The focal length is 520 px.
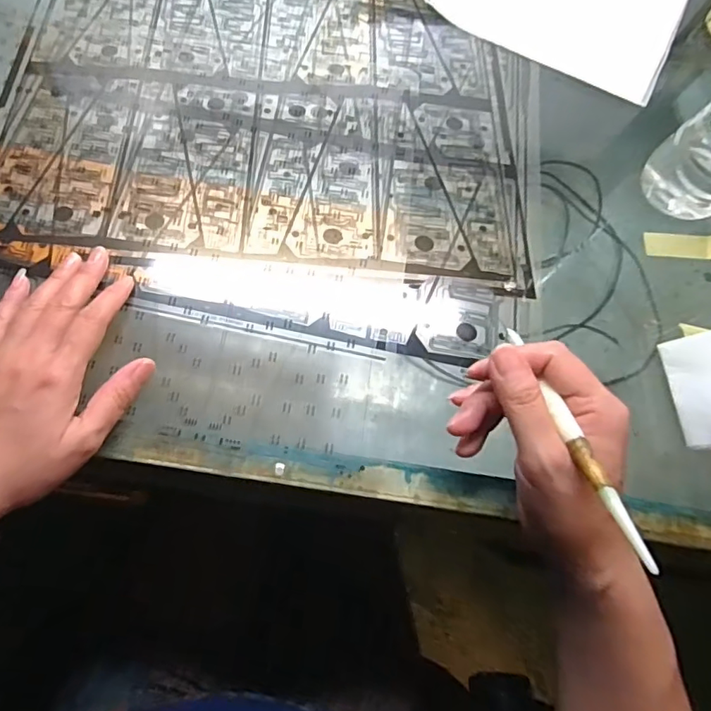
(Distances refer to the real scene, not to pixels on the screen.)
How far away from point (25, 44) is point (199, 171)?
0.674 ft

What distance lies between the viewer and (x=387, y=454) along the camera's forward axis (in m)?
0.512

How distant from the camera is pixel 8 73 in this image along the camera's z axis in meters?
0.366

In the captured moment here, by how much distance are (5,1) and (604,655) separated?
2.094ft

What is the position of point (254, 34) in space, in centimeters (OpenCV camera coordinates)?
(-9.1, -28.6, 42.8)

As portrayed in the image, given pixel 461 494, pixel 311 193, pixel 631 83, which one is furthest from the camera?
pixel 631 83

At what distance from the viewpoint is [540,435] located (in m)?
0.286

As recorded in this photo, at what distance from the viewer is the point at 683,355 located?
379 millimetres

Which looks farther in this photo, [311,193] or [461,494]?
[311,193]

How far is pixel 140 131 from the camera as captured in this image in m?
0.372

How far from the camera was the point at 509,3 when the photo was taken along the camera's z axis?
0.492m

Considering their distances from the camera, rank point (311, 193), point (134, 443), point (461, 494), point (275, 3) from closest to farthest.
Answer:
point (134, 443)
point (461, 494)
point (311, 193)
point (275, 3)

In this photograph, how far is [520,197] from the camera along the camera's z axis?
418 millimetres

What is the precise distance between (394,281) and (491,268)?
2.82 inches

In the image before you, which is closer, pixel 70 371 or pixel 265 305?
pixel 70 371

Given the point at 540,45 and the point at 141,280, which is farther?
the point at 540,45

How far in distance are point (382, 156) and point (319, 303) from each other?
14.0 cm

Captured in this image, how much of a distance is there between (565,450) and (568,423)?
15mm

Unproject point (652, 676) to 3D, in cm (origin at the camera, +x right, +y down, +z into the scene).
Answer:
(13.7, 15.1, 30.2)

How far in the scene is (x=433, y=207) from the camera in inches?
15.73

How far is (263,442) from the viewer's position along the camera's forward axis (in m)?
0.320

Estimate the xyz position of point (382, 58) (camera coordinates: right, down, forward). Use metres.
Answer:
(0.021, -0.262, 0.444)

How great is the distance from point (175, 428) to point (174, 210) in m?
0.158
